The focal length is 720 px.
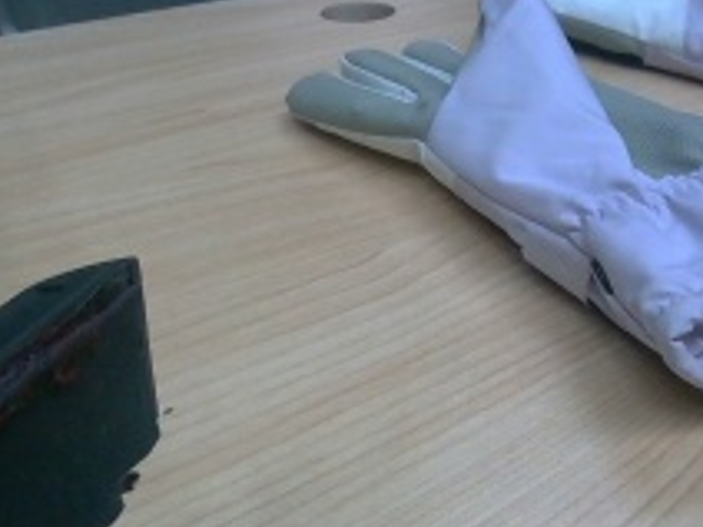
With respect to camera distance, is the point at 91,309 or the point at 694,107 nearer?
the point at 91,309

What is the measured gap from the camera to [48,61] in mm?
424

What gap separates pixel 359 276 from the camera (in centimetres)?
22.8

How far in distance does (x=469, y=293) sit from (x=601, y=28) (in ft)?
0.72

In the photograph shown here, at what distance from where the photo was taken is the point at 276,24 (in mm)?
464

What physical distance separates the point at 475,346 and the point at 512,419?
0.093 ft

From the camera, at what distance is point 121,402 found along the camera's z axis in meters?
0.09

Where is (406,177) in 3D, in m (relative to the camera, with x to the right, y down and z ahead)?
(0.022, -0.034, 0.283)

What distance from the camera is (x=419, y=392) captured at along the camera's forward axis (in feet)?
0.60

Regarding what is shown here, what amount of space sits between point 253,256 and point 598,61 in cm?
24.1

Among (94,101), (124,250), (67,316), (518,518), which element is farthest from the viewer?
(94,101)

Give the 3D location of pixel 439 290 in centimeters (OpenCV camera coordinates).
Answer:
(2.7, 0.8, 22.0)

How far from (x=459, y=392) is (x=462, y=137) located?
9.3 centimetres

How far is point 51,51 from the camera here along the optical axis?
0.44m

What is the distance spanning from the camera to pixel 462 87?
0.25m

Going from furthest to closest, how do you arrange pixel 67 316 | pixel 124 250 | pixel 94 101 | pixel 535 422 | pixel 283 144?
pixel 94 101 → pixel 283 144 → pixel 124 250 → pixel 535 422 → pixel 67 316

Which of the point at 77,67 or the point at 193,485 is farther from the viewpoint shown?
the point at 77,67

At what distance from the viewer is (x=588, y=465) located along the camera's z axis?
16.0cm

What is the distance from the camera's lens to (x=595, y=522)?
5.81 inches

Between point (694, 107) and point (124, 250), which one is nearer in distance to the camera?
point (124, 250)

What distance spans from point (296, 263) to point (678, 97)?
214 mm

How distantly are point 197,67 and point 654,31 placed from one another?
0.24m

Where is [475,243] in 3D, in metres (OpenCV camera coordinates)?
(0.042, -0.007, 0.239)
